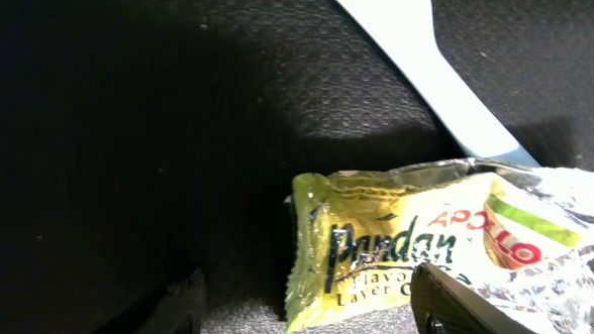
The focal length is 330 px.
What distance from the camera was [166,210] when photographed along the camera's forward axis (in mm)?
94

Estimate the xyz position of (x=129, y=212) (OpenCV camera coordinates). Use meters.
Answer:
(-0.046, 0.013, 0.092)

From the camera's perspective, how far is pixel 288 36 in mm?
92

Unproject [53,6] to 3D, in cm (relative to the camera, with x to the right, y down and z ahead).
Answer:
(-5.9, -3.9, 8.0)

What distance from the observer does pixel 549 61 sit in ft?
0.365

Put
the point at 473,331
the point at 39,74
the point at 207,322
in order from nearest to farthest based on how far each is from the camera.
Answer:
1. the point at 473,331
2. the point at 39,74
3. the point at 207,322

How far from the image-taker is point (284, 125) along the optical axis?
96mm

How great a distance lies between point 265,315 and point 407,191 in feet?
0.197

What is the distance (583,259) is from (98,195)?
0.159 meters

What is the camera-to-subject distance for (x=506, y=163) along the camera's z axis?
0.330 feet

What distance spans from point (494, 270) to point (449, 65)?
0.068m

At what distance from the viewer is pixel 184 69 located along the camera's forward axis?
3.46 inches

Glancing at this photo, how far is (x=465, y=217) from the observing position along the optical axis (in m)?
0.096

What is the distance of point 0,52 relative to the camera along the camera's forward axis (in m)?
0.080

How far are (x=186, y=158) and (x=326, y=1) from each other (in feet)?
0.195

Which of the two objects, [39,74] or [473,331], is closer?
[473,331]

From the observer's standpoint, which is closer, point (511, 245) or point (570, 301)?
point (511, 245)

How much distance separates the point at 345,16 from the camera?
9.4 centimetres

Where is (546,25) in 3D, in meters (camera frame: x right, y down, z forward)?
(0.086, -0.049, 0.109)

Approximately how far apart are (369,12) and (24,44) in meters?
0.088

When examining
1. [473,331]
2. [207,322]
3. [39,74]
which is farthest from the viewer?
[207,322]

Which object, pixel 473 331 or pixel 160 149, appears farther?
pixel 160 149

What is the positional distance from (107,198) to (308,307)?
0.064m
